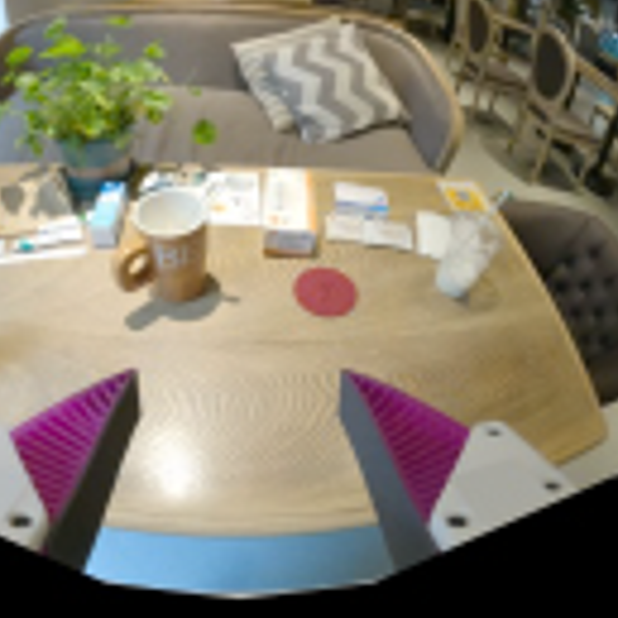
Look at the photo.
Question: Okay, the surface at (510,251) versus the patterned cushion at (318,79): which one's closer to the camera? Answer in JSON.
Answer: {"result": "surface at (510,251)"}

Question: please estimate depth for the surface at (26,208)
Use centimetres. Round it. Answer in JSON.
Answer: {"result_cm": 56}

Question: From the camera's point of view, is the surface at (21,31) or the surface at (548,141) farther away? Answer in JSON.
Answer: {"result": "surface at (548,141)"}

